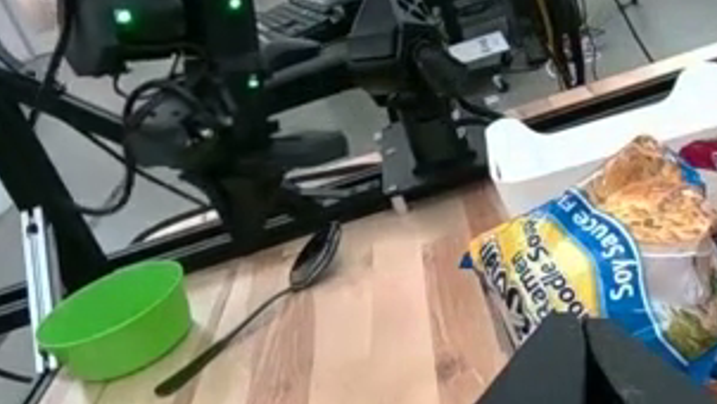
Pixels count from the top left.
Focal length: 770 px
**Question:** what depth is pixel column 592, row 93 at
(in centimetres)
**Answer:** 80.7 cm.

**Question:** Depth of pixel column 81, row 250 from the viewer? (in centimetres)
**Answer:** 80.1 cm.

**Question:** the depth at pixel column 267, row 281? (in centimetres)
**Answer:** 71.7 cm.

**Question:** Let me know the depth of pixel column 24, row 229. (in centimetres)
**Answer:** 78.1 cm.

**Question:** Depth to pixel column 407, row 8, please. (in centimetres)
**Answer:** 71.4 cm.

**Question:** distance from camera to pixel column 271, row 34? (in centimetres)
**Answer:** 136.6 cm.

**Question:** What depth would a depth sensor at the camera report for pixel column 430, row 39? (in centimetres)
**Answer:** 71.9 cm.

